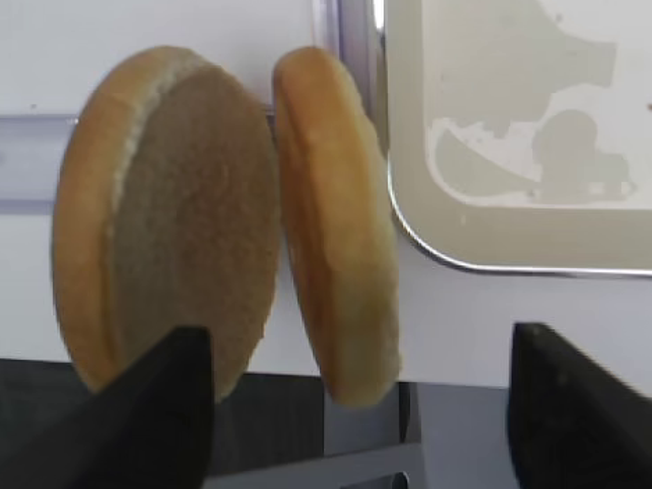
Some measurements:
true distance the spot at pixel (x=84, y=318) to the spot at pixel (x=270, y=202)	0.082 meters
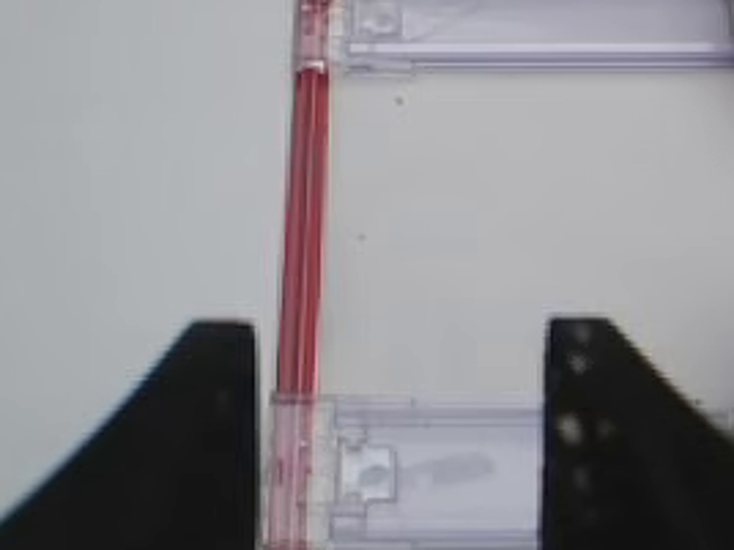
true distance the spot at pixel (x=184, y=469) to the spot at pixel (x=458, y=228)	0.286 meters
